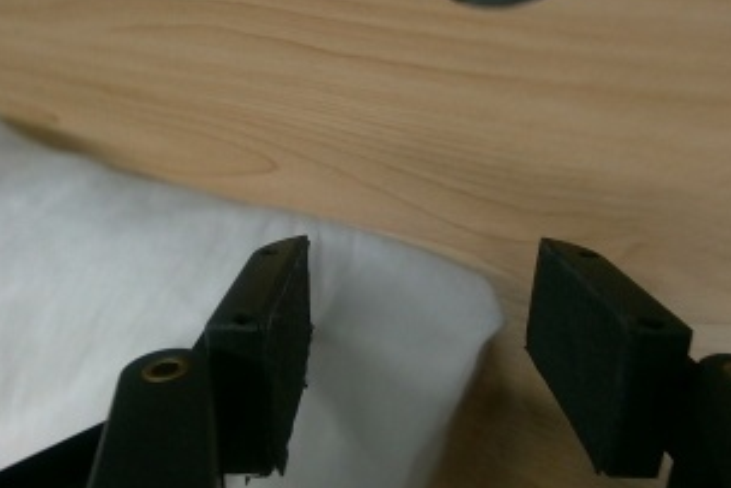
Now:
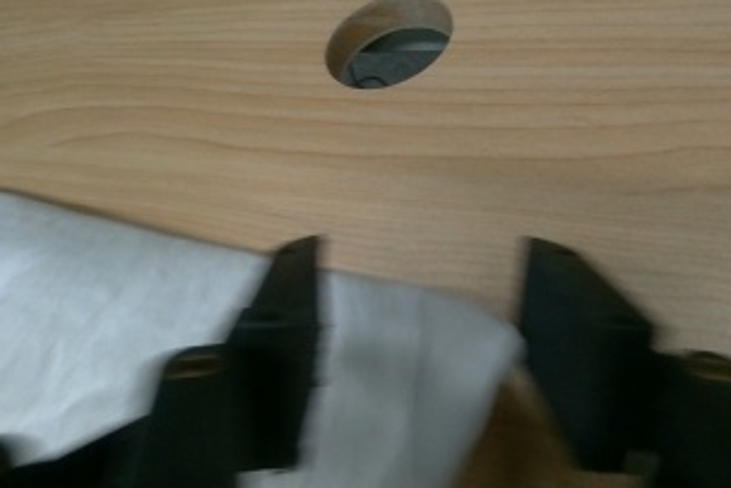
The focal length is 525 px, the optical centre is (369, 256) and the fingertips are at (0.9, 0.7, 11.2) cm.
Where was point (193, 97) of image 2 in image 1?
out of view
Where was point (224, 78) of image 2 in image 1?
out of view
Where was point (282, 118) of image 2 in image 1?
[383, 29]
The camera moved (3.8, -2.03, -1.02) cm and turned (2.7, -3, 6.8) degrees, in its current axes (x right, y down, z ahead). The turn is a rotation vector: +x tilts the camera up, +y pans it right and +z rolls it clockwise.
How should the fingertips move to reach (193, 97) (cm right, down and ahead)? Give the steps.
In image 1: out of view, so can't triangulate
Depth ≈ 22.0 cm
Right of the camera = (x - centre x) × depth / focal length = (193 - 369) × 22.0 / 525 = -7.4 cm
Down from the camera = (y - centre y) × depth / focal length = (97 - 256) × 22.0 / 525 = -6.7 cm
Offset = (right, down, depth) - fingertips = (-7.4, -6.7, 22.0) - (0.9, 0.7, 11.2) = (-8.3, -7.4, 10.8) cm
Is that point where the fingertips would close? no
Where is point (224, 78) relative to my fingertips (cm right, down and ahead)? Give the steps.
In image 1: out of view, so can't triangulate
Depth ≈ 22.0 cm
Right of the camera = (x - centre x) × depth / focal length = (224 - 369) × 22.0 / 525 = -6.1 cm
Down from the camera = (y - centre y) × depth / focal length = (78 - 256) × 22.0 / 525 = -7.5 cm
Offset = (right, down, depth) - fingertips = (-6.1, -7.5, 22.0) - (0.9, 0.7, 11.2) = (-7.0, -8.2, 10.8) cm
Is that point where the fingertips would close? no
